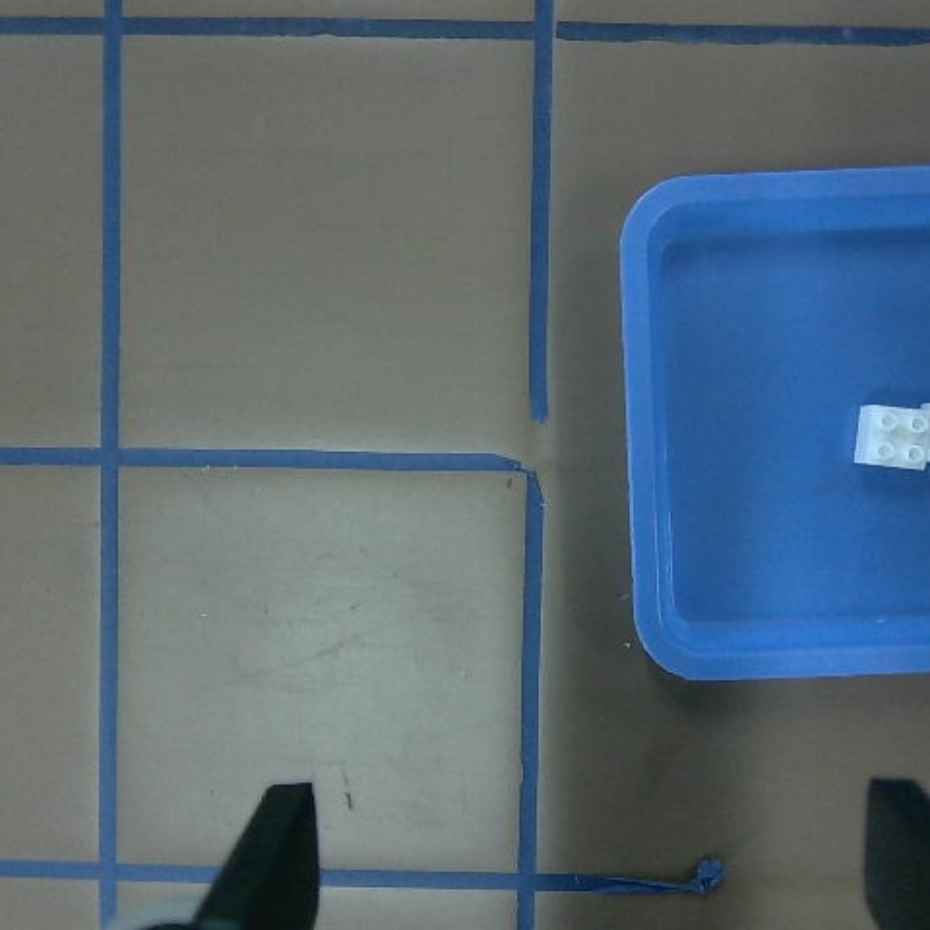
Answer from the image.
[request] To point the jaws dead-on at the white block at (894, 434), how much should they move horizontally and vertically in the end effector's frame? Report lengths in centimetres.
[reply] right 18.5 / up 4.1
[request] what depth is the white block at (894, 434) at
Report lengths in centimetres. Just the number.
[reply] 48.1
